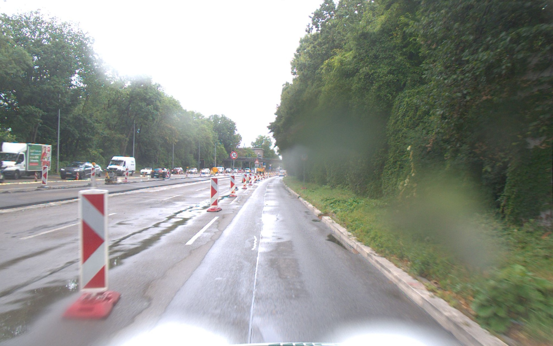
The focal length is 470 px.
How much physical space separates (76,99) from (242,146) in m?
27.4

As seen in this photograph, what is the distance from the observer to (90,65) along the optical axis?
52639 mm

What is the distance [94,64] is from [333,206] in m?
43.1

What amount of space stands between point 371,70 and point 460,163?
22.2 ft

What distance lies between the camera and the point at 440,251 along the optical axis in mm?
7824

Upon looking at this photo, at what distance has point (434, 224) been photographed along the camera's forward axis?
1090cm

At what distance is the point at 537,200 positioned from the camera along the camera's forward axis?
39.7ft

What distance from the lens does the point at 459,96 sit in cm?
1271

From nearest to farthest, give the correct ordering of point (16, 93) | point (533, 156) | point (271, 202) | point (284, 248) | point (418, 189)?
point (284, 248), point (533, 156), point (418, 189), point (271, 202), point (16, 93)

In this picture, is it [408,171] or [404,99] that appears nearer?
[408,171]

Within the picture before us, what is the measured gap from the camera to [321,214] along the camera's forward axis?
54.0ft

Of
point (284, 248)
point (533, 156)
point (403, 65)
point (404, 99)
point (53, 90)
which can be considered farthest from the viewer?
point (53, 90)

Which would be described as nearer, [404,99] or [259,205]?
[404,99]

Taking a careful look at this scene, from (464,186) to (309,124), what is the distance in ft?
105

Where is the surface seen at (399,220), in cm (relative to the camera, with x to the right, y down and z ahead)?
(289, 117, 1134)

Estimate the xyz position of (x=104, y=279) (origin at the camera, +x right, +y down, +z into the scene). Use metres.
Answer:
(-1.97, 1.16, 5.17)

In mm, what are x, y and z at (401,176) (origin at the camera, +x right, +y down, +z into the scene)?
(4756, 244, 18421)

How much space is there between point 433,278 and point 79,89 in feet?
184

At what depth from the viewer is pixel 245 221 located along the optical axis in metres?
14.5

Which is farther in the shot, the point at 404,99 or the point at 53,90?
the point at 53,90

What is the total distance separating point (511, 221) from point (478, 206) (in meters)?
2.55

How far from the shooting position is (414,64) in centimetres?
2114

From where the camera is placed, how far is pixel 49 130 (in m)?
52.4
